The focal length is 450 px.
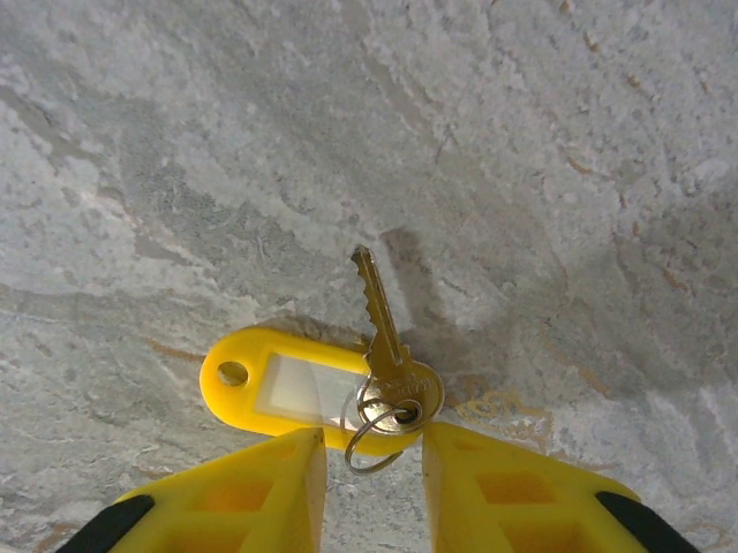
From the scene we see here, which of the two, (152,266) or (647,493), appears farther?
(647,493)

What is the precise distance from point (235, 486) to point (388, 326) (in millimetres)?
39

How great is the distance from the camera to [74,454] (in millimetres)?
95

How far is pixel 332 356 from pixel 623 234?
0.064 meters

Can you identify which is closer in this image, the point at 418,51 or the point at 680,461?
the point at 418,51

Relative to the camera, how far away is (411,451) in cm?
10.4

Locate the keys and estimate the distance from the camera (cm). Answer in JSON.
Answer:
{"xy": [392, 370], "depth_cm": 9.1}

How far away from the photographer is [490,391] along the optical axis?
0.329ft

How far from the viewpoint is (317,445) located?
8.4 cm

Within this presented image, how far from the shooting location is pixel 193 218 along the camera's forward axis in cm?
8.0

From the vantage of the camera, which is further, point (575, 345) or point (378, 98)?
point (575, 345)

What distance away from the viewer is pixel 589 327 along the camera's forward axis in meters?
0.097

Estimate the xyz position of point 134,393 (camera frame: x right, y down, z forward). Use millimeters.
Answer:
(-48, 24, 91)

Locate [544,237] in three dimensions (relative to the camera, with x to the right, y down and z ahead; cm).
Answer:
(3.4, -0.8, 8.9)

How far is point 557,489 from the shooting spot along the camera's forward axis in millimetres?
65

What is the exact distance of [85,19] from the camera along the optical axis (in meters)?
0.068

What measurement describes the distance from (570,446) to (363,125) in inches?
3.52
